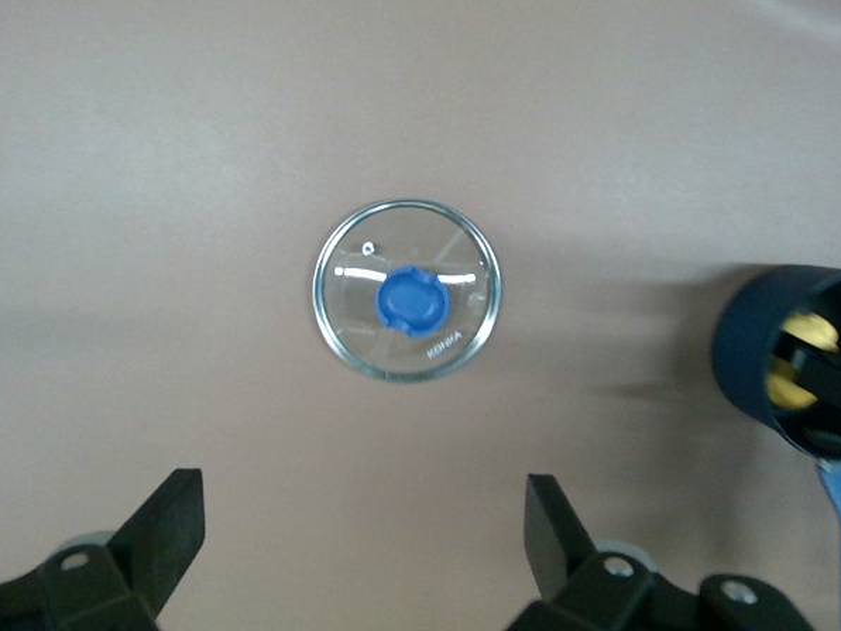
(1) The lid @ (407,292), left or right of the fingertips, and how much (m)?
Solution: right: 0.016
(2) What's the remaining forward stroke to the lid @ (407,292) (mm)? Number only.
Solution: 294
